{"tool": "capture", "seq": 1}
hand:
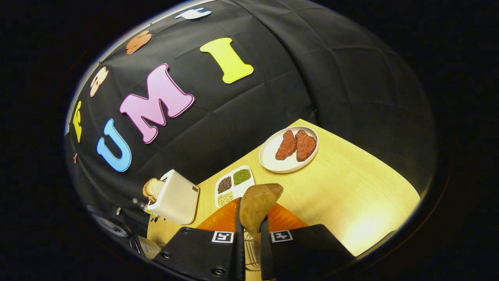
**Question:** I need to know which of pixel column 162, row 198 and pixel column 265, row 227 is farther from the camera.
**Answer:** pixel column 162, row 198

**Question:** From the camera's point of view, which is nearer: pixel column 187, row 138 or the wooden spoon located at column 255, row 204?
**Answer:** the wooden spoon located at column 255, row 204

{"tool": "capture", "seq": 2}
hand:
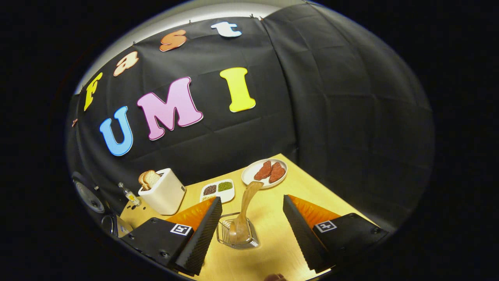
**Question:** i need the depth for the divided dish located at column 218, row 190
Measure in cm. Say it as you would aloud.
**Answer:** forty-eight centimetres

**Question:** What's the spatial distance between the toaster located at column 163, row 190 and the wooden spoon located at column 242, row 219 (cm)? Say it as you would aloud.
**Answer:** thirty-seven centimetres

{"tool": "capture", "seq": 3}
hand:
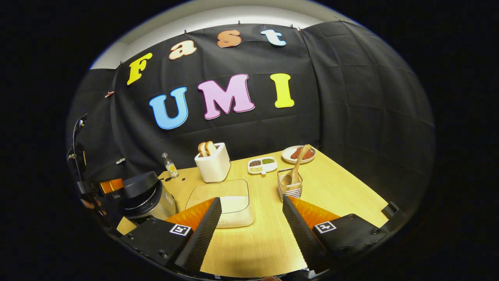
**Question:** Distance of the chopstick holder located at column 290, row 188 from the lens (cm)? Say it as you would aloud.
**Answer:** thirty-six centimetres

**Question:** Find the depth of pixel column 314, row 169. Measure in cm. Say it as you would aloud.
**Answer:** fifty-three centimetres

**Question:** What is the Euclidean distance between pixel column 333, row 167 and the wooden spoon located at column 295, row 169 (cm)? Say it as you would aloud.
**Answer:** twenty-seven centimetres

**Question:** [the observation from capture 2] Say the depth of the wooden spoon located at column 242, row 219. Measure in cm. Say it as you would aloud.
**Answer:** twenty-two centimetres

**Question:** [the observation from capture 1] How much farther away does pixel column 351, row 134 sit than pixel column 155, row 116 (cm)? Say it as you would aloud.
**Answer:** fifteen centimetres

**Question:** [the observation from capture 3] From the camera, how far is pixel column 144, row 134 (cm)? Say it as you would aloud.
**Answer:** sixty-eight centimetres

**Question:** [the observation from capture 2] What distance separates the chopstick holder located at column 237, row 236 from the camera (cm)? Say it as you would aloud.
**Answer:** twenty centimetres

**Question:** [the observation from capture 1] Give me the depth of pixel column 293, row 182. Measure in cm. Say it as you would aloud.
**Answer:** twenty-nine centimetres

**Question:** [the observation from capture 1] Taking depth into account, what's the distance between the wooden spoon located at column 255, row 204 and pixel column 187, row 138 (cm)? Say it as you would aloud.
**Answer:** fifty-four centimetres

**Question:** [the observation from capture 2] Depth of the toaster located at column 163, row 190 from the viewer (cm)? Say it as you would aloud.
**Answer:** thirty-seven centimetres

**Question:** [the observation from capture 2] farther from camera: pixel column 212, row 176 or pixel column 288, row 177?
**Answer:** pixel column 212, row 176

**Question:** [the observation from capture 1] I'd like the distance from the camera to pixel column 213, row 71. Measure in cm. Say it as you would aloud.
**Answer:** forty-six centimetres

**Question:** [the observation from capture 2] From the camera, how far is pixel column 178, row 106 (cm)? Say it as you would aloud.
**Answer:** fifty-seven centimetres

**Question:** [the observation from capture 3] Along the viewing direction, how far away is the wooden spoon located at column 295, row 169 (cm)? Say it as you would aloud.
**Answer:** thirty-nine centimetres

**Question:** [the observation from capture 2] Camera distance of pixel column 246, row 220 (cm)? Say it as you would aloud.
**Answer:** twenty-three centimetres

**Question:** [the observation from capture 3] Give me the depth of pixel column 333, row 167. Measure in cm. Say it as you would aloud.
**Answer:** forty-nine centimetres

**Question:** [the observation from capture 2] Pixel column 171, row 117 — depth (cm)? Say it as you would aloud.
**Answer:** fifty-seven centimetres

